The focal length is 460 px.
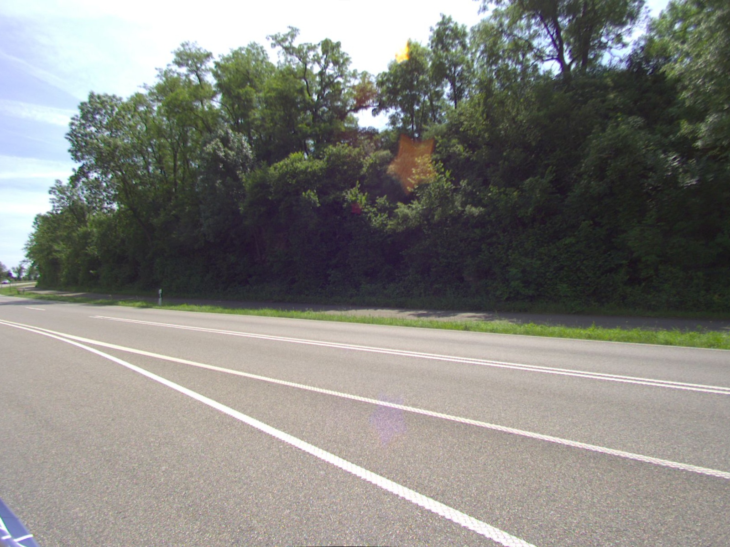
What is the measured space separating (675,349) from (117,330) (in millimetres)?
14477

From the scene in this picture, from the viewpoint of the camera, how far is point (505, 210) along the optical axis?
65.8 ft

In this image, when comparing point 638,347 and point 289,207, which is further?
point 289,207

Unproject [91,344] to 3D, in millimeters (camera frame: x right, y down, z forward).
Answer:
(-6605, 1667, 10744)

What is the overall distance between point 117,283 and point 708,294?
171ft

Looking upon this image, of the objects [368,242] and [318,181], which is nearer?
[368,242]

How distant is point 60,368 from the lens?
763 centimetres

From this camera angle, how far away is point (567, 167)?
777 inches

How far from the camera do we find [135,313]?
21.7 meters

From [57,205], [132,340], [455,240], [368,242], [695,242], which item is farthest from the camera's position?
[57,205]

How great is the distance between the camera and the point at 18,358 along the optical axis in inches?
345

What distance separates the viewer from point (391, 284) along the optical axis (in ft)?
81.0

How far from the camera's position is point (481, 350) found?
9.07 m

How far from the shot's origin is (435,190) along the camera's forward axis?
22.2 meters

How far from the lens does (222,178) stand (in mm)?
32080

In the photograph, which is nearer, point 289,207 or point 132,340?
point 132,340

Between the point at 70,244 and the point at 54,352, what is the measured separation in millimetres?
67623

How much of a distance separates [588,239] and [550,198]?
7.56ft

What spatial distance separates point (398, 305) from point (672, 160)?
12223 millimetres

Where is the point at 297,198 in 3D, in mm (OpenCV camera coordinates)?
(-3898, -4169, 26073)

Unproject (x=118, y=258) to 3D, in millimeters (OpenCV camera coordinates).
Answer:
(-28261, -1655, 51081)

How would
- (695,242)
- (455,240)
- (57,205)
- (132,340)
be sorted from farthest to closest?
(57,205)
(455,240)
(695,242)
(132,340)

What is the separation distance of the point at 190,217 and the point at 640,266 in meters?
30.2
